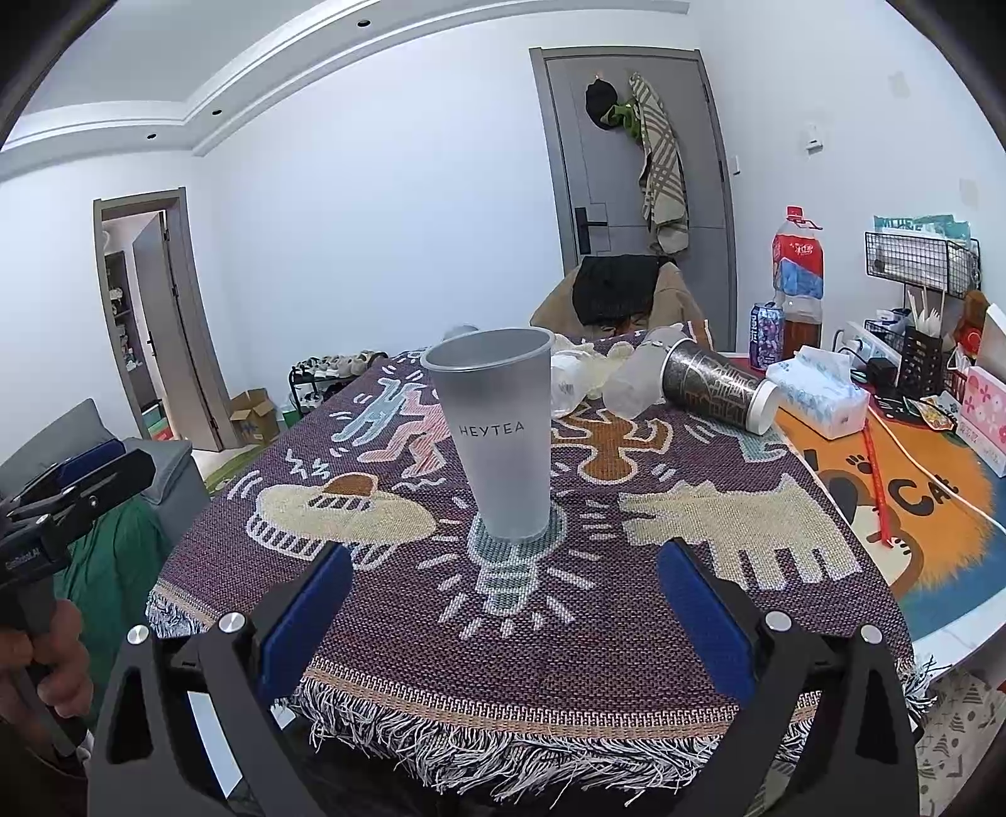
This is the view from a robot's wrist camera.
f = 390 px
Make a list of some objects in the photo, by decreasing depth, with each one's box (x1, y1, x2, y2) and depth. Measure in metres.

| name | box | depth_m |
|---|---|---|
| cardboard box | [230, 388, 279, 444] | 2.338 |
| purple soda can | [749, 302, 784, 371] | 0.503 |
| clear plastic cup | [551, 350, 592, 419] | 0.460 |
| clear plastic cup | [602, 324, 687, 420] | 0.432 |
| tissue pack | [765, 346, 869, 440] | 0.354 |
| clear plastic cup | [421, 327, 555, 540] | 0.216 |
| patterned woven blanket | [148, 353, 914, 798] | 0.205 |

